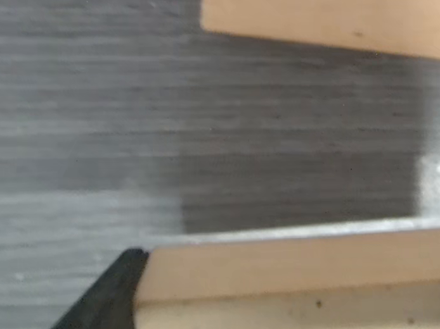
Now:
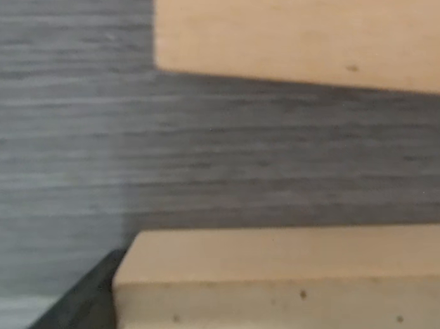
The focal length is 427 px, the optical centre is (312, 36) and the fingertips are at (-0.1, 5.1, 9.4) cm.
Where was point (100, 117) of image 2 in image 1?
[139, 73]
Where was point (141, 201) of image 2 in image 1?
[170, 146]
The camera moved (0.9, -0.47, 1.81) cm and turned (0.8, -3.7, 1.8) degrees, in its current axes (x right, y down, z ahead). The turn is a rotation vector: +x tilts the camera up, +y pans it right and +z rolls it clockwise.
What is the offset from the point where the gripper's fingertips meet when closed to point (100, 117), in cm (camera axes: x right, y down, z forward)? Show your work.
Same point in image 1: (139, 73)
Lens distortion: small
With the camera's turn undone = (139, 73) rotated by (-0.8, 3.7, -1.8) degrees = (171, 83)
Disparity in x = 171 − 100 = 71 px
Pixels from centre = 171 − 312 = -141 px
Depth = (focal length × move right − pixels from centre × move ahead) / disparity = (427 × 0.9 − (-141) × 1.81) / 71 = (384.3 − (-255.21)) / 71 = 639.51 / 71 = 9.0 cm
Right of the camera = (x − centre x) × depth / focal length = (100 − 312) × 9.0 / 427 = -4.5 cm
Down from the camera = (y − centre y) × depth / focal length = (117 − 36) × 9.0 / 427 = 1.7 cm
From the fingertips = (right, down, depth) − fingertips = (-4.5, 1.7, 9.0) − (-0.1, 5.1, 9.4) = (-4.4, -3.4, -0.4) cm
Between the fingers? no
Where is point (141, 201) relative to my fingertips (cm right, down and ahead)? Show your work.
Same point in image 1: (170, 146)
Lens distortion: small
With the camera's turn undone = (170, 146) rotated by (-0.8, 3.7, -1.8) degrees = (203, 154)
Disparity in x = 203 − 141 = 62 px
Pixels from centre = 203 − 312 = -109 px
Depth = (focal length × move right − pixels from centre × move ahead) / disparity = (427 × 0.9 − (-109) × 1.81) / 62 = (384.3 − (-197.29)) / 62 = 581.59 / 62 = 9.4 cm
Right of the camera ≈ -3.8 cm
Down from the camera ≈ 3.4 cm
From the fingertips = (right, down, depth) − fingertips = (-3.8, 3.4, 9.4) − (-0.1, 5.1, 9.4) = (-3.7, -1.7, 0.0) cm
Between the fingers? maybe
